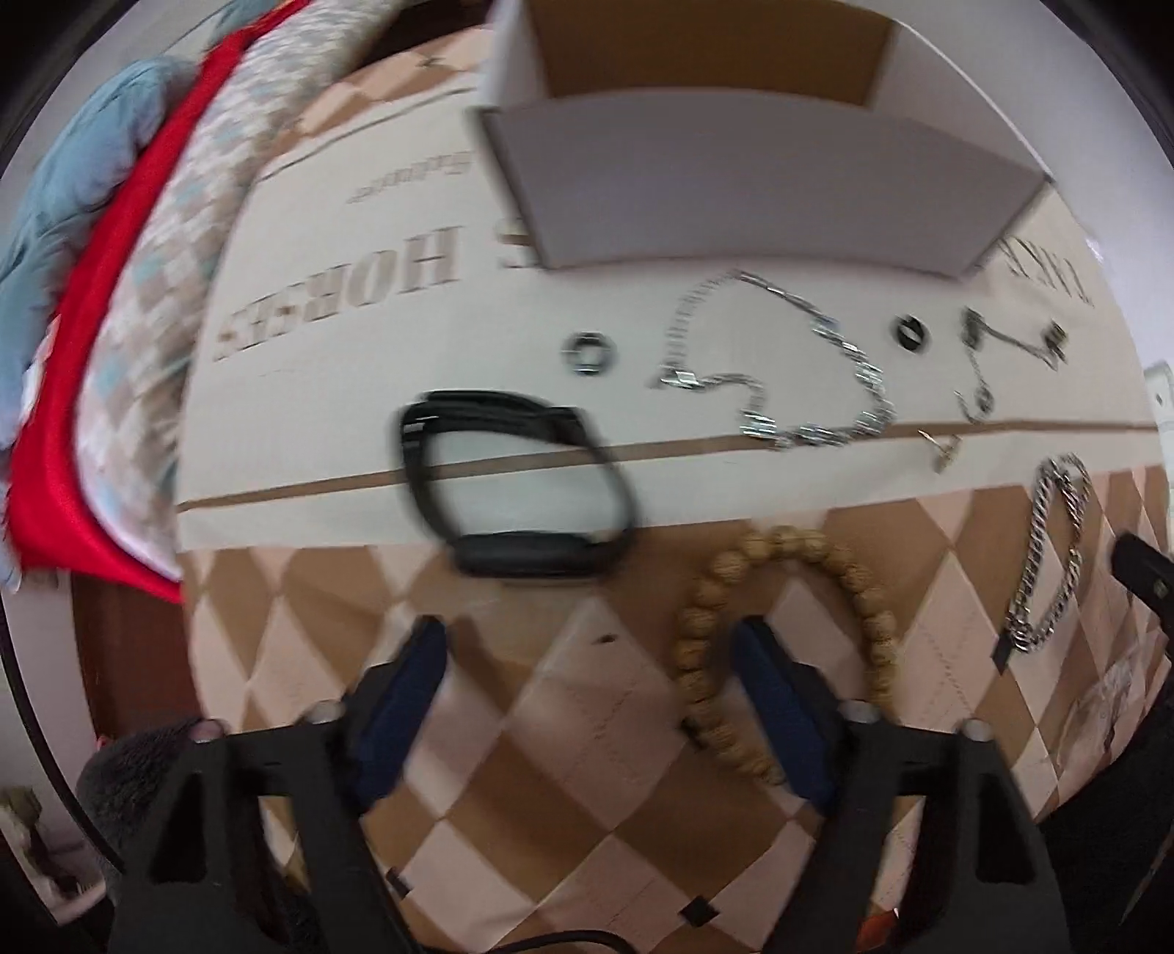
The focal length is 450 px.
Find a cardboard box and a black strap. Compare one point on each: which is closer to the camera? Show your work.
Cardboard box: pixel (642, 127), depth ~ 8.2 cm
Black strap: pixel (519, 555), depth ~ 10.8 cm
Comparison: 8.2 < 10.8
Closer to the camera: cardboard box
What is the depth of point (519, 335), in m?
0.14
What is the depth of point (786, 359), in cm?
13.0
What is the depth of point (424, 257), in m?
0.15
